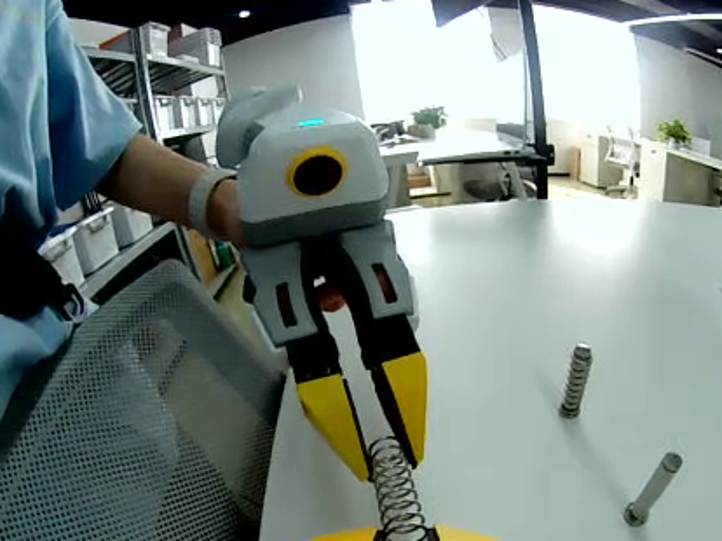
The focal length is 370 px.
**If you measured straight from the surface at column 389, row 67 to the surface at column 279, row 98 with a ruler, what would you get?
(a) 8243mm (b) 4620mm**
b

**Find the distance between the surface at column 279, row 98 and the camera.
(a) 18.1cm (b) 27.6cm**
a

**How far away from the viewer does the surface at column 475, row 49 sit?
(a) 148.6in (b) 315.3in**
a

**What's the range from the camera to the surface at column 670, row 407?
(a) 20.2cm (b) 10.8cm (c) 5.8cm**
a

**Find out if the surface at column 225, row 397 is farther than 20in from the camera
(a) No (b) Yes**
a

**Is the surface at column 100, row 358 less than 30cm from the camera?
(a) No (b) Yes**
b

